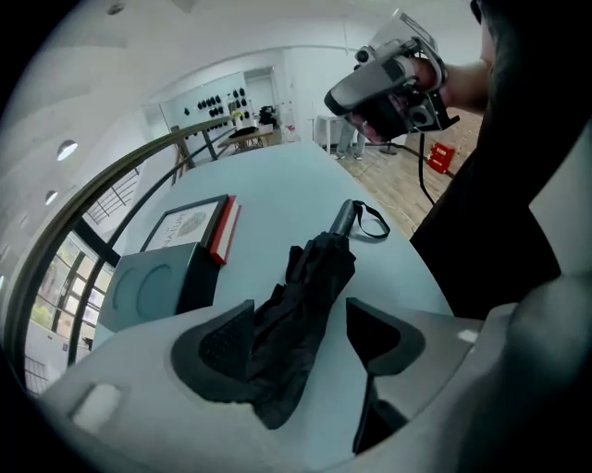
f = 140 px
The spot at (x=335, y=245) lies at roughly 16.3 cm from the camera.
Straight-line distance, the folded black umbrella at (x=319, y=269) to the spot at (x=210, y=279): 17.1 cm.
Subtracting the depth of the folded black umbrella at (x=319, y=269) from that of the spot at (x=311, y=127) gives 231.1 cm.
